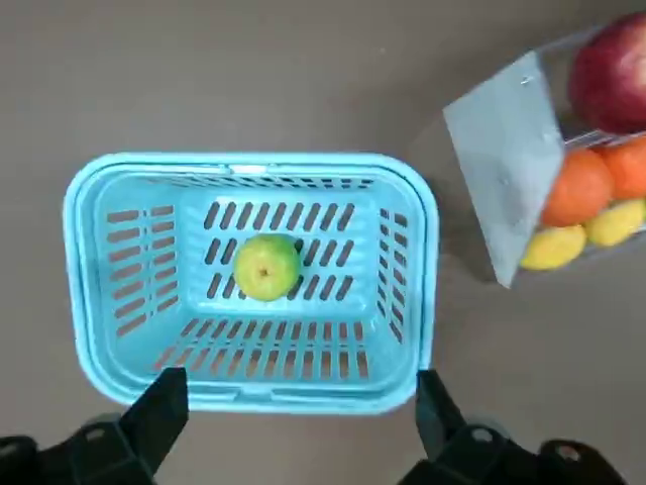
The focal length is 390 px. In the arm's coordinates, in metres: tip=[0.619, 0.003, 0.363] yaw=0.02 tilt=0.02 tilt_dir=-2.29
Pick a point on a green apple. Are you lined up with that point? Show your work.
Green apple: pixel (267, 262)
Where the gripper would land: (326, 248)
Error right in the image ~ -0.066 m
Error up in the image ~ -0.006 m
Image right, in the arm's axes = (cos(yaw), sin(yaw)) = (cos(0.02), sin(0.02)) = (1.000, 0.020)
Image up, in the arm's axes = (-sin(yaw), cos(yaw)) = (-0.020, 1.000)
Move = error right * image right + error up * image up = -0.066 * (1.000, 0.020) + (-0.006) * (-0.020, 1.000) = (-0.066, -0.007) m
Target = tip + move = (0.619, 0.003) + (-0.066, -0.007) = (0.553, -0.004) m
Length of the move = sqrt((-0.066)**2 + (-0.007)**2) = 0.066 m
Lined up (within 0.02 m)? 0.066 >= 0.02, so no
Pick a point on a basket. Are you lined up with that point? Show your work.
Basket: pixel (155, 222)
Where the gripper would land: (326, 248)
Error right in the image ~ -0.198 m
Error up in the image ~ 0.039 m
Image right, in the arm's axes = (cos(yaw), sin(yaw)) = (cos(0.02), sin(0.02)) = (1.000, 0.020)
Image up, in the arm's axes = (-sin(yaw), cos(yaw)) = (-0.020, 1.000)
Move = error right * image right + error up * image up = -0.198 * (1.000, 0.020) + 0.039 * (-0.020, 1.000) = (-0.199, 0.035) m
Target = tip + move = (0.619, 0.003) + (-0.199, 0.035) = (0.420, 0.038) m
Length of the move = sqrt((-0.199)**2 + 0.035**2) = 0.202 m
Lined up (within 0.02 m)? 0.202 >= 0.02, so no
